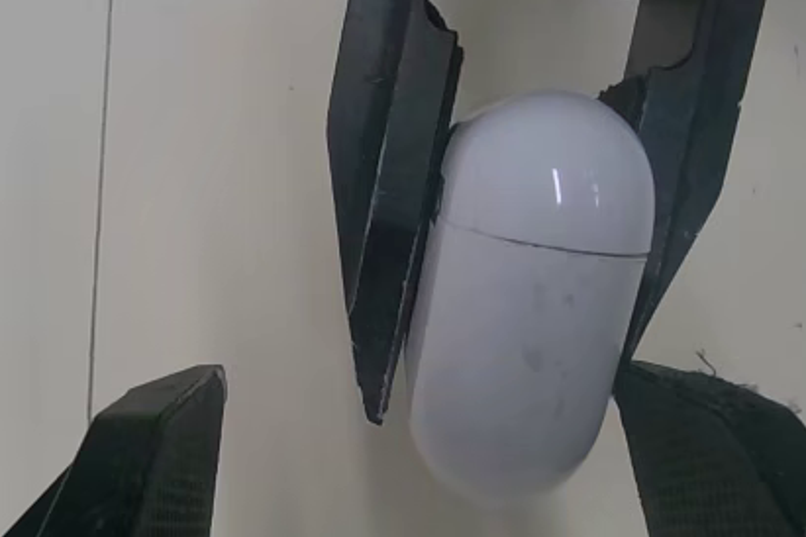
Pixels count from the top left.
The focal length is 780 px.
Input: What's the grasp width for the earbud case?
Output: Approx. 2.5 cm.
Input: i need the depth for the earbud case
Output: Approx. 8.3 cm.
Input: What's the real length of the earbud case, longest dimension?
Output: Approx. 4.8 cm.
